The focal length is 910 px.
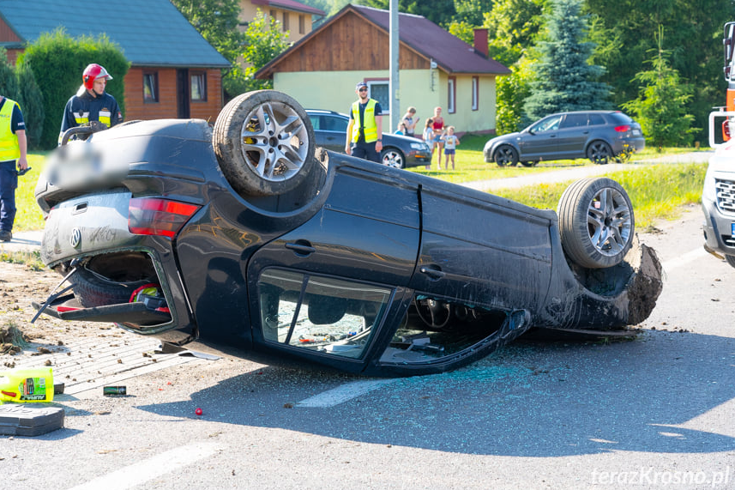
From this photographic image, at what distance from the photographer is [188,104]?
127 ft

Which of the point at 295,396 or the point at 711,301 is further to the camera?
the point at 711,301

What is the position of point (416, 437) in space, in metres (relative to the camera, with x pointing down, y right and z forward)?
(0.92, 0.23, 4.37)

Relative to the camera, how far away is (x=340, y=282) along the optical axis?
16.0 ft

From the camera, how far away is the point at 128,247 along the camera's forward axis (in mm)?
4469

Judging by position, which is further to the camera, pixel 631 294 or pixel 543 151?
pixel 543 151

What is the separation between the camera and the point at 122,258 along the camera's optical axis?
4.95 meters

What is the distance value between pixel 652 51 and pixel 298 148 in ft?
146

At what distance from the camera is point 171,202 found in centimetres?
443

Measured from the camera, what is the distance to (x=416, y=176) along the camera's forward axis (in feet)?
16.9

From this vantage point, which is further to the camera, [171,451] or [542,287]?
[542,287]

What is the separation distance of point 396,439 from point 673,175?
14.8m

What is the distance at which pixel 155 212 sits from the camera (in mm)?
4426

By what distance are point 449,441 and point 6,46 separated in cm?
3214

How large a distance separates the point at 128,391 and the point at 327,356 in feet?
3.90

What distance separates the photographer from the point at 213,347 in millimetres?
4835

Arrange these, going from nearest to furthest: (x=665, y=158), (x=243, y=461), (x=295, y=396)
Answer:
(x=243, y=461) < (x=295, y=396) < (x=665, y=158)

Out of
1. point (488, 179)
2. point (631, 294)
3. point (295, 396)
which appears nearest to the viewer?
point (295, 396)

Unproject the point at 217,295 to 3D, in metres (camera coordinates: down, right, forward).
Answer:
(0.26, -0.76, 4.63)

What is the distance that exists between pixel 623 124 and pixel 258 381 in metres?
21.9

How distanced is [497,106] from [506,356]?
131ft

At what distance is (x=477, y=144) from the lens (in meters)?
37.8

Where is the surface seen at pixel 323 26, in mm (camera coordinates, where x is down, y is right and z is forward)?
(-9706, -1941, 40603)
